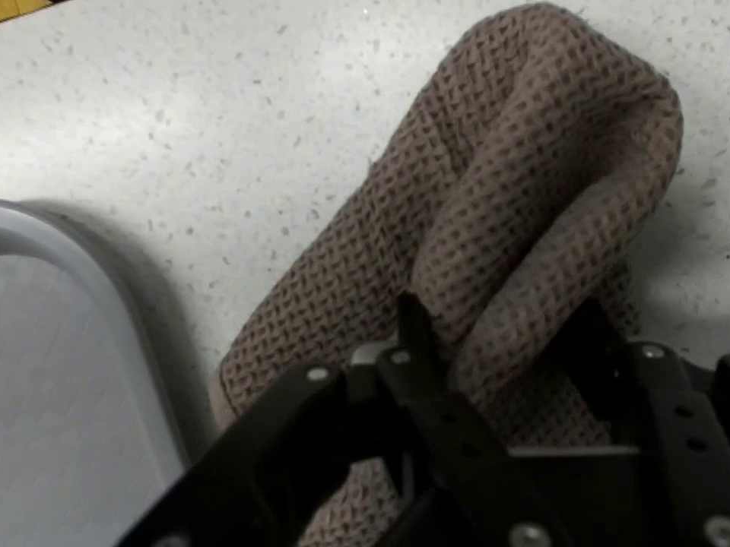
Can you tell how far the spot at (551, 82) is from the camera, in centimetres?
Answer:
13.8 centimetres
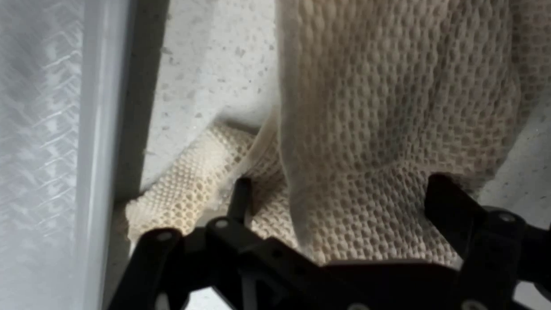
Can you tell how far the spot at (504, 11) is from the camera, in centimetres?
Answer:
12.3 centimetres
